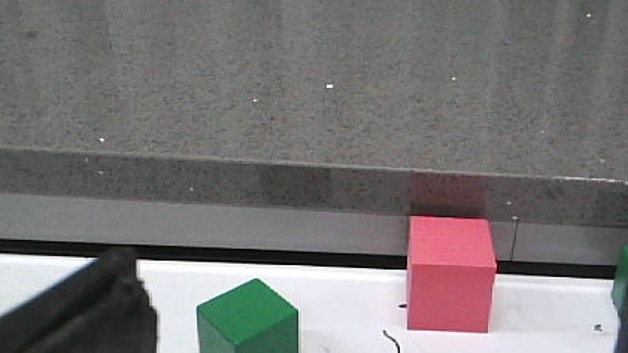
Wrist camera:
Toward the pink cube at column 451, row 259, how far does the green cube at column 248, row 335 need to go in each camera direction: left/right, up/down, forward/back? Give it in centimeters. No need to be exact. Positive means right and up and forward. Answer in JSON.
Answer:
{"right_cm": 13, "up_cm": 4, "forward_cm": 6}
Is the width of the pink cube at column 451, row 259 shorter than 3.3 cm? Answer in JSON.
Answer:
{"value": false}
